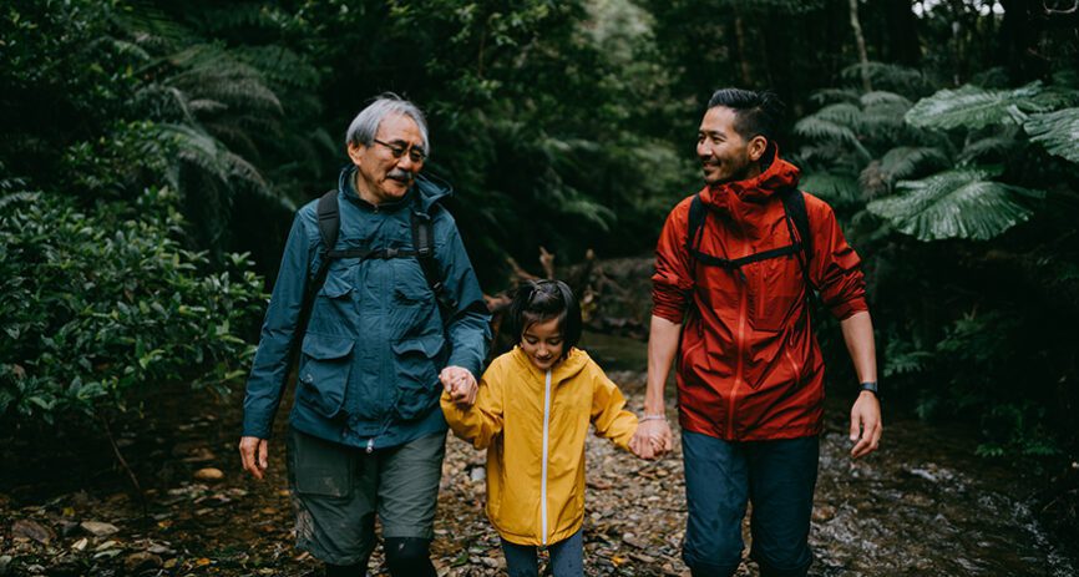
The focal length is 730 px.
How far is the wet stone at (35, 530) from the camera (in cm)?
352.9
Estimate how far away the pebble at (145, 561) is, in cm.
341.6
